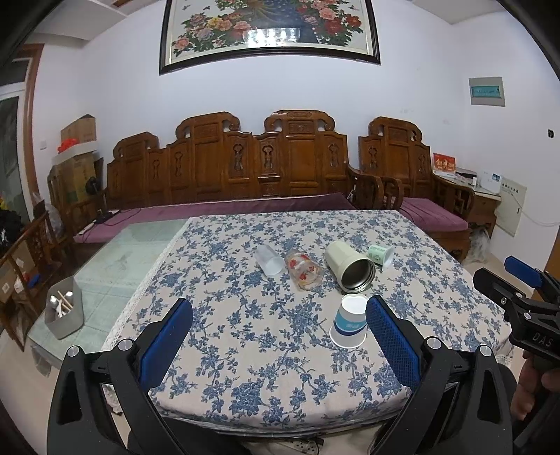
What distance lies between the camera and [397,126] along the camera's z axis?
1.386 meters

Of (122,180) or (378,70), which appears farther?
(122,180)

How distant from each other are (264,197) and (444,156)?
1.654 meters

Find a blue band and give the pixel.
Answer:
(348,325)

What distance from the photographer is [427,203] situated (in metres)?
1.360

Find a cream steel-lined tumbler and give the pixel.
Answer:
(348, 266)

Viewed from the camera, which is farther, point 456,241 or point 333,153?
point 333,153

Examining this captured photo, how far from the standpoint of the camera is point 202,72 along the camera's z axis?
1.232 meters

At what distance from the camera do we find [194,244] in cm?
69.6

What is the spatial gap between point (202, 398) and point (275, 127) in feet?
5.233

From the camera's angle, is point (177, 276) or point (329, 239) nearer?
point (177, 276)

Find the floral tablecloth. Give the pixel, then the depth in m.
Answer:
(266, 350), 0.345 m

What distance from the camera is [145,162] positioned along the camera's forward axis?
1.462 meters

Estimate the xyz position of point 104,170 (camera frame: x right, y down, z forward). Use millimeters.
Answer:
(-1696, -651, 1492)

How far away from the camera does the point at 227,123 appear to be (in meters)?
1.424

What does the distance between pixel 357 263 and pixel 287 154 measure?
1197 mm

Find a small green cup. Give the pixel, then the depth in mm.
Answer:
[380, 256], 532 mm

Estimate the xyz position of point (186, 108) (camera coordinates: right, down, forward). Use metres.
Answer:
(-0.738, -1.021, 1.355)

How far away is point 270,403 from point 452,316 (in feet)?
1.407

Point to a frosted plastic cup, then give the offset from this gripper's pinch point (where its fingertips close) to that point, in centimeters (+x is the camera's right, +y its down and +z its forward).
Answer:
(268, 261), offset (-2.8, 2.3, 40.3)

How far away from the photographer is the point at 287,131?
1.436m

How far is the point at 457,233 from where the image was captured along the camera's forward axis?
3.397 ft
